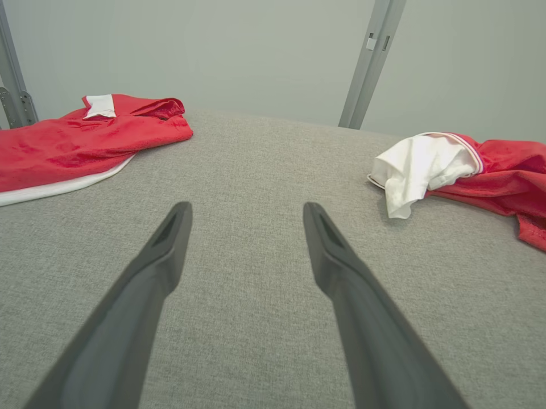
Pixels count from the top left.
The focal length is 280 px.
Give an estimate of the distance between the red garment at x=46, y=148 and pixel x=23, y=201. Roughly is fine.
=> about 0.09 m
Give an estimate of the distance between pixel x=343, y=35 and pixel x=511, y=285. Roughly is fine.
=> about 0.66 m
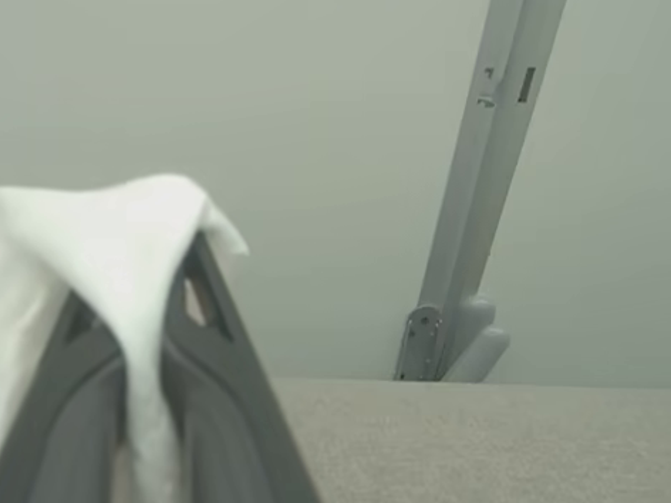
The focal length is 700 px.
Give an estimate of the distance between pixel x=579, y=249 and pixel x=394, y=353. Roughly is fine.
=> about 0.22 m
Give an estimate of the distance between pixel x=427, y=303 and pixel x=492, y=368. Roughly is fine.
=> about 0.14 m
